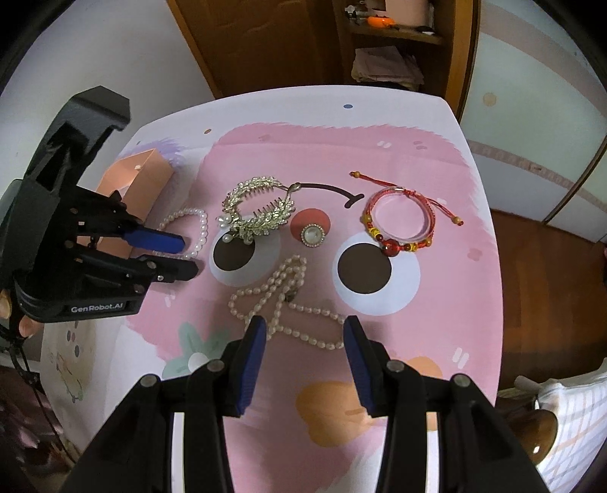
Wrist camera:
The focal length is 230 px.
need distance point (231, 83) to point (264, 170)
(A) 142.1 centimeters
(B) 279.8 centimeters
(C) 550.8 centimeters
A
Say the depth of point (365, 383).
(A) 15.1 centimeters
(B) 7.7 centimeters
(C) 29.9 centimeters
B
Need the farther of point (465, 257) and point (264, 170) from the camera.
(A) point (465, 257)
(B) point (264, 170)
B
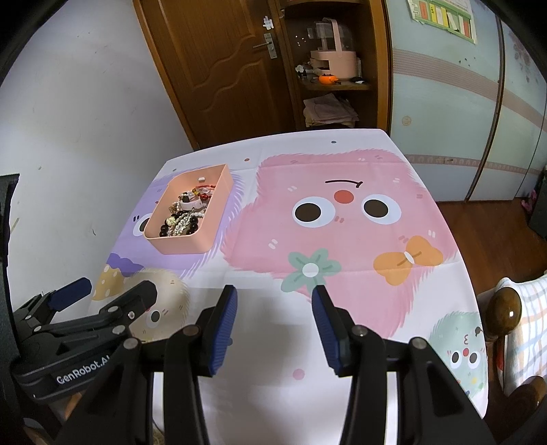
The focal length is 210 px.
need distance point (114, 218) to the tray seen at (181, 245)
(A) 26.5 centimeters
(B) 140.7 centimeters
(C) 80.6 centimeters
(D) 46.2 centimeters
C
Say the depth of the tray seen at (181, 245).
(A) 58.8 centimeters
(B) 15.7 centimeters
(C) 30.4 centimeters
C
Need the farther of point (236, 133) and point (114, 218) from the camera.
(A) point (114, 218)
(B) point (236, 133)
B
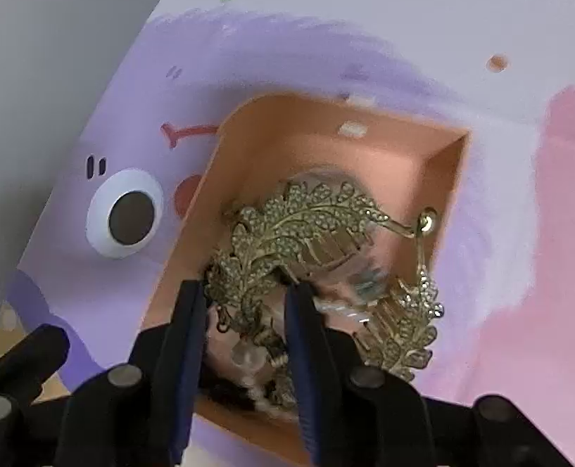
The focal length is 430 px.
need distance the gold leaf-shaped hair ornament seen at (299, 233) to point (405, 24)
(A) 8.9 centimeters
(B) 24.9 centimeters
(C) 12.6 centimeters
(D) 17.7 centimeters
D
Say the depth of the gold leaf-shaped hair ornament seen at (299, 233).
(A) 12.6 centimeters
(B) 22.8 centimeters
B
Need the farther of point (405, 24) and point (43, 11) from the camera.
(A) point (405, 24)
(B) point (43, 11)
B
